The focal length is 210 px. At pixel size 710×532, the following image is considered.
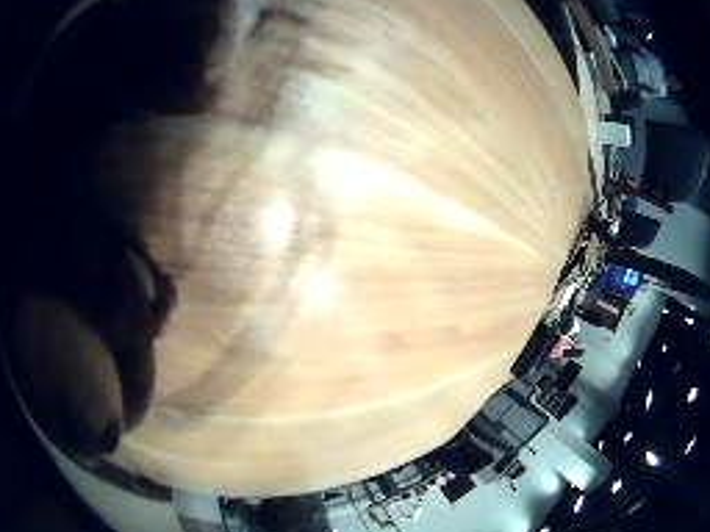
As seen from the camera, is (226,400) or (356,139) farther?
(226,400)

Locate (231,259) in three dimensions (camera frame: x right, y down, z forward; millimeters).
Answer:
(-48, -1, 74)

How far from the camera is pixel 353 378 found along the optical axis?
13.0 cm

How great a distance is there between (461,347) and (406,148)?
0.578 feet

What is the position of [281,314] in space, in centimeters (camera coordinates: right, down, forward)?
(-3.3, 2.2, 9.2)

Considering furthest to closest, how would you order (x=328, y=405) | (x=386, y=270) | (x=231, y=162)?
1. (x=328, y=405)
2. (x=386, y=270)
3. (x=231, y=162)

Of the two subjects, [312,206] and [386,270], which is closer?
[312,206]

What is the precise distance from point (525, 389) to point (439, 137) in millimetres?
3682

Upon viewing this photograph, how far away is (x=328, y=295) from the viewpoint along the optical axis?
0.10 m

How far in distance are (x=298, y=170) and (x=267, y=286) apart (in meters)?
0.05

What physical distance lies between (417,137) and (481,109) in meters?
0.05

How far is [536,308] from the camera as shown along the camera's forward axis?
0.25 meters

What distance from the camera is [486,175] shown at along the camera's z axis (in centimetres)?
10.5

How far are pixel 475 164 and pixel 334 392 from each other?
0.546 ft

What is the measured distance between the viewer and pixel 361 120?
6.9 centimetres

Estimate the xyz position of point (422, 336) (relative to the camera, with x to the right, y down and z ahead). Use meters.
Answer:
(0.047, 0.050, 0.139)

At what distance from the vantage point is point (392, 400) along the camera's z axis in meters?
0.16

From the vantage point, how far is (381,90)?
6.5cm

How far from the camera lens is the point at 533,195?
135 millimetres

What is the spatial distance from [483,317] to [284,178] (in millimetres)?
192

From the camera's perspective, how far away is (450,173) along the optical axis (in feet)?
0.31

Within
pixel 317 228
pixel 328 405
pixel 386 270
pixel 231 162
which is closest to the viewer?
pixel 231 162

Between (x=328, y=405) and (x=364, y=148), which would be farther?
(x=328, y=405)
